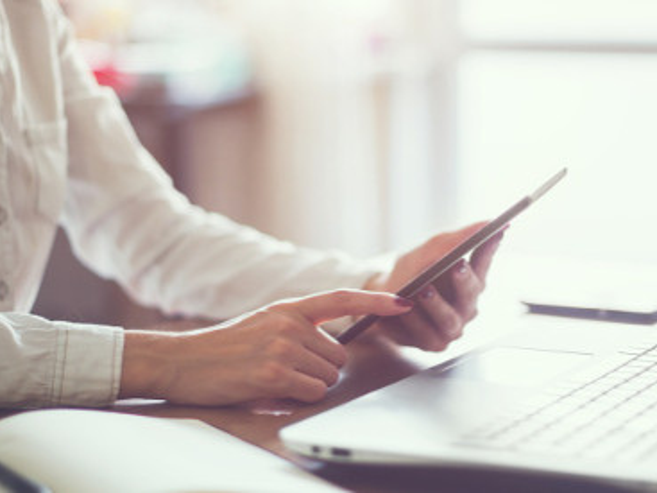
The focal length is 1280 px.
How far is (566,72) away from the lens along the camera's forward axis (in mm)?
3203

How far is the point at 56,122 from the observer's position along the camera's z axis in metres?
1.29

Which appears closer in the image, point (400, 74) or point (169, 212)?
point (169, 212)

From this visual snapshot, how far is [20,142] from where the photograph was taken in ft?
4.03

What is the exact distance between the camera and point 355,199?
3.17 metres

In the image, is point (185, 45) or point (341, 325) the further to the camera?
point (185, 45)

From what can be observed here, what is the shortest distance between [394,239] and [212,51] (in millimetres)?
677

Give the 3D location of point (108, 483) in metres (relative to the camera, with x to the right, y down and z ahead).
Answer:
(-0.11, 0.12, 0.66)

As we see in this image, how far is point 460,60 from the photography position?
10.6 feet

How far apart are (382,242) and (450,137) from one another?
1.07 feet

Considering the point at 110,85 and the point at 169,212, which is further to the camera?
the point at 110,85

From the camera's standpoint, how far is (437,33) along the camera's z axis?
126 inches

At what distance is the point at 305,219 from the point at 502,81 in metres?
0.63

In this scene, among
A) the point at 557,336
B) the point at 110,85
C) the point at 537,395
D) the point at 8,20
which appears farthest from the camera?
the point at 110,85

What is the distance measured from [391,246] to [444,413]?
8.18ft

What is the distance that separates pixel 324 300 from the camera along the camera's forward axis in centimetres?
94

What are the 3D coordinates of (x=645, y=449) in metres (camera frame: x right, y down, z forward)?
(0.17, 0.11, 0.68)

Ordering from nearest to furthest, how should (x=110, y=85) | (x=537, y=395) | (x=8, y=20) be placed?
(x=537, y=395) → (x=8, y=20) → (x=110, y=85)

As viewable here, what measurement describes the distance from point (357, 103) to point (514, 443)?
2.47 metres

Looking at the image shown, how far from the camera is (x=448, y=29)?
3.21m

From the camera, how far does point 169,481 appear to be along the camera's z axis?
2.12ft

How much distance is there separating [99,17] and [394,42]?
0.72m

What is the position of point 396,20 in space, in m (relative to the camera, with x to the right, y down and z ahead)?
(0.17, -0.56, 3.17)
